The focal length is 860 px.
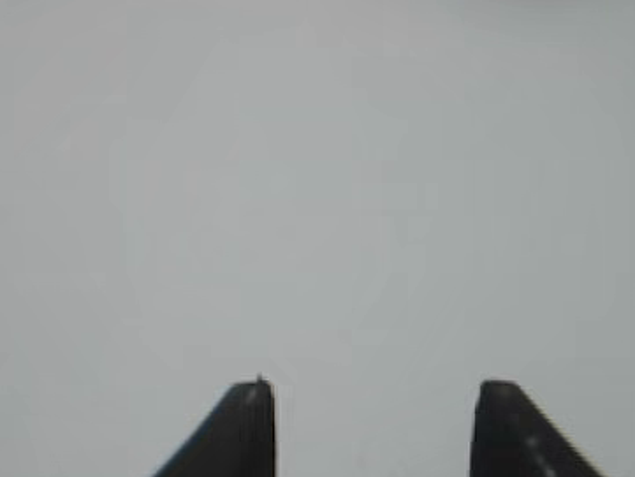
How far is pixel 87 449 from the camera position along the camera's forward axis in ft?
1.07

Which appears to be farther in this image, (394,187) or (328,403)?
(394,187)

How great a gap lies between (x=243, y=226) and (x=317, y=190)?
40mm

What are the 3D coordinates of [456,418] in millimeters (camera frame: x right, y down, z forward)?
(54, 70, 336)

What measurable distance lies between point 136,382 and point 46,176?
11.8cm

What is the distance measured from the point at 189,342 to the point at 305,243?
70mm

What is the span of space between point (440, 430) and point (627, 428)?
2.86 inches

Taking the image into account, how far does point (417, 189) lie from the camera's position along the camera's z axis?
1.345 feet

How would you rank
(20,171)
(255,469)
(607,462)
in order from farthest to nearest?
1. (20,171)
2. (607,462)
3. (255,469)

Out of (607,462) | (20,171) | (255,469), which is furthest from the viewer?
(20,171)

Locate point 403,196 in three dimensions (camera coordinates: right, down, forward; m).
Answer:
(0.041, -0.020, 0.407)

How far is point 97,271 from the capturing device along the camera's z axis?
0.37m

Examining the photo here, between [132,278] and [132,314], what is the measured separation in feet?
0.06

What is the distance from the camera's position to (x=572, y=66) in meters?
0.47

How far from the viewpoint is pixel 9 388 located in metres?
0.34

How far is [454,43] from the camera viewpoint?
0.48m

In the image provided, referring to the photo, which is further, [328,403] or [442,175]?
[442,175]

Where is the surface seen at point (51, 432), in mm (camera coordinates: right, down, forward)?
(-98, 72, 329)

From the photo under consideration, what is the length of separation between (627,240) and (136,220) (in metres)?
0.22

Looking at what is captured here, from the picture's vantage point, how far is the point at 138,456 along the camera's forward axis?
12.79 inches

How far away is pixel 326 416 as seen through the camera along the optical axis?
13.24 inches

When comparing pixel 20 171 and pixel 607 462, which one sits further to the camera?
pixel 20 171

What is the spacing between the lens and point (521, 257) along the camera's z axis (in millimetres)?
385
